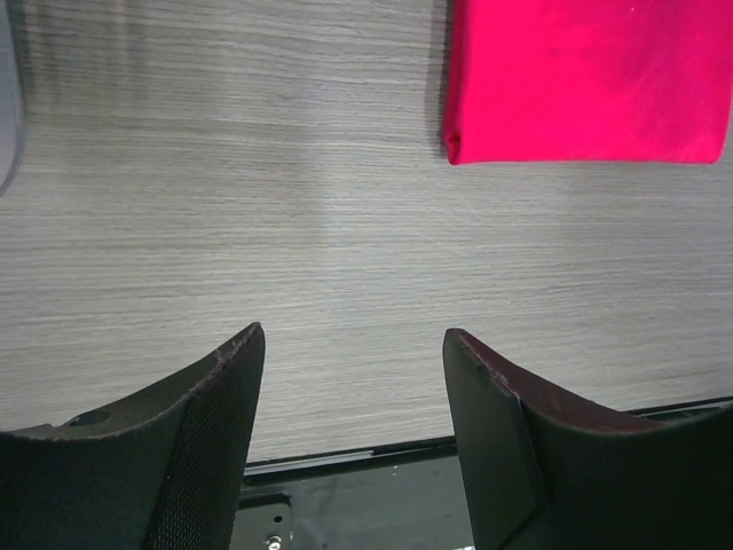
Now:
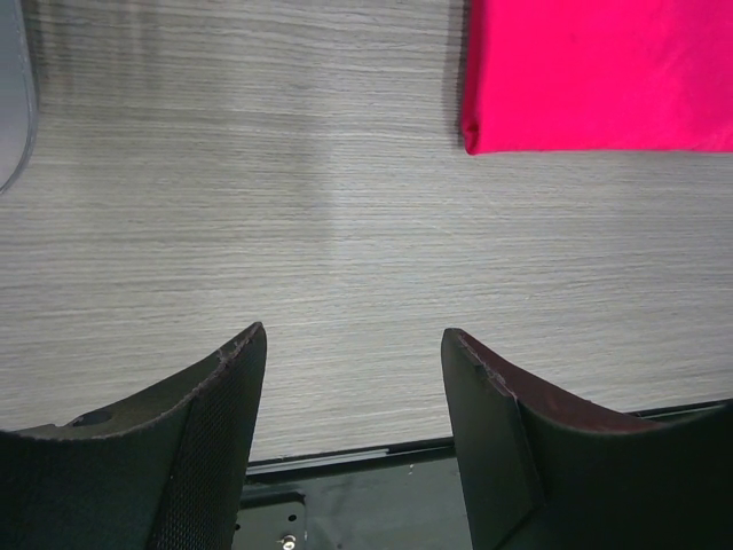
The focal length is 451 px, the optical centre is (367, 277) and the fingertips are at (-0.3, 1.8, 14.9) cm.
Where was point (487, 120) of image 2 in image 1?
[469, 131]
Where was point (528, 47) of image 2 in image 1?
[508, 61]
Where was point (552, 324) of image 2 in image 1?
[533, 328]
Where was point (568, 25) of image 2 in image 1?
[547, 40]
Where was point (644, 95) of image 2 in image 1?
[619, 109]
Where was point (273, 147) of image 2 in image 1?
[258, 156]
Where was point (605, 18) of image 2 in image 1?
[582, 34]
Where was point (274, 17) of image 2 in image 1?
[260, 30]
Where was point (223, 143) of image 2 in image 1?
[210, 152]
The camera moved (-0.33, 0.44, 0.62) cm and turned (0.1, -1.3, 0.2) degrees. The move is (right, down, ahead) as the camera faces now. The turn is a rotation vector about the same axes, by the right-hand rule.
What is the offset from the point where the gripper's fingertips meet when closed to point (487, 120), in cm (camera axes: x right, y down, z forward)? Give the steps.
Same point in image 1: (469, 131)
Lens distortion: small
Without the rotation = (469, 131) rotated by (-0.1, 1.3, -0.2) degrees = (479, 131)
Parallax in y = 131 - 120 = 11 px
Pixels from centre = 131 - 277 = -146 px
Depth = (focal length × move down - pixels from centre × move ahead) / parallax = (451 × 0.44 - (-146) × 0.62) / 11 = (198.44 - (-90.52)) / 11 = 288.96 / 11 = 26.3 cm
Right of the camera = (x - centre x) × depth / focal length = (487 - 367) × 26.3 / 451 = 7.0 cm
Down from the camera = (y - centre y) × depth / focal length = (120 - 277) × 26.3 / 451 = -9.2 cm
Offset = (right, down, depth) - fingertips = (7.0, -9.2, 26.3) - (-0.3, 1.8, 14.9) = (7.3, -11.0, 11.4) cm
Between the fingers? no
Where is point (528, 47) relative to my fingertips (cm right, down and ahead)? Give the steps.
Same point in image 1: (508, 61)
Lens distortion: small
Without the rotation = (508, 61) rotated by (-0.1, 1.3, -0.2) degrees = (518, 60)
Parallax in y = 60 - 47 = 13 px
Pixels from centre = 60 - 277 = -217 px
Depth = (focal length × move down - pixels from centre × move ahead) / parallax = (451 × 0.44 - (-217) × 0.62) / 13 = (198.44 - (-134.54)) / 13 = 332.98 / 13 = 25.6 cm
Right of the camera ≈ 9.2 cm
Down from the camera ≈ -13.2 cm
Offset = (right, down, depth) - fingertips = (9.2, -13.2, 25.6) - (-0.3, 1.8, 14.9) = (9.5, -15.0, 10.7) cm
Between the fingers? no
